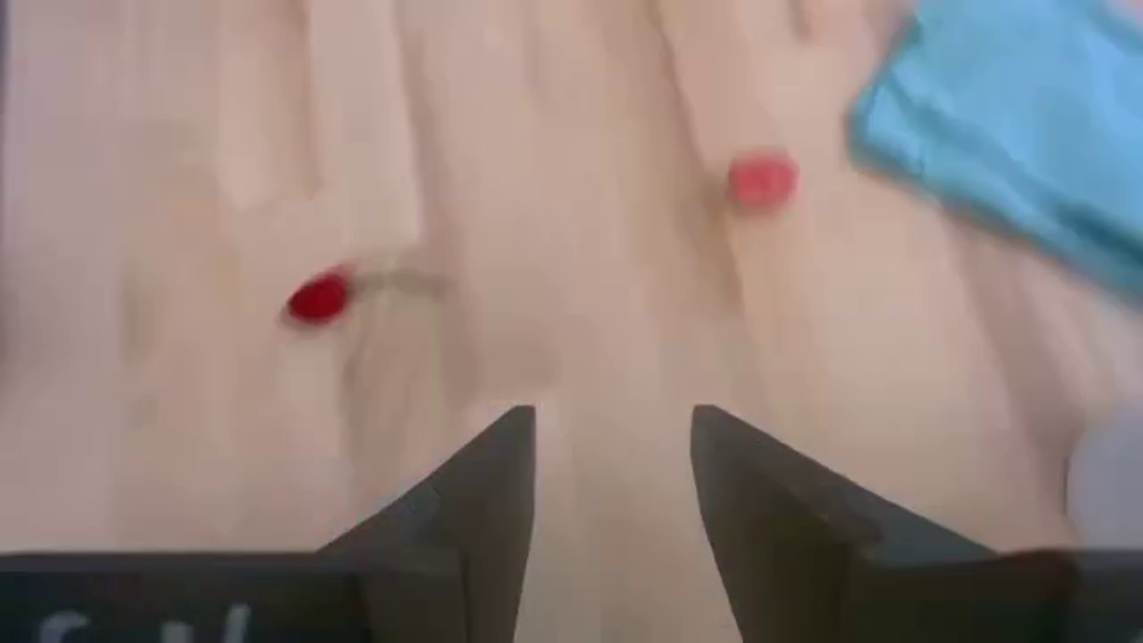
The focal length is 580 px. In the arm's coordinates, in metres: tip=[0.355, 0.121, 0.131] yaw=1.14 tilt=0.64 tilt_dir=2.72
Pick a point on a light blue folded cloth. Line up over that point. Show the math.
Light blue folded cloth: pixel (1017, 125)
Going straight down, the gripper lands at: (594, 459)
Gap right in the picture ≈ 0.216 m
Gap up in the picture ≈ 0.163 m
Picture right, in the arm's axes = (cos(yaw), sin(yaw)) = (cos(1.14), sin(1.14)) = (0.418, 0.909)
Picture up, in the arm's axes = (-sin(yaw), cos(yaw)) = (-0.909, 0.418)
Move = gap right * picture right + gap up * picture up = 0.216 * (0.418, 0.909) + 0.163 * (-0.909, 0.418) = (-0.058, 0.264) m
Goal = tip + move = (0.355, 0.121) + (-0.058, 0.264) = (0.297, 0.385) m
Length of the move = sqrt((-0.058)^2 + 0.264^2) = 0.270 m
Already lined up (within 0.02 m)? 0.270 >= 0.02, so no
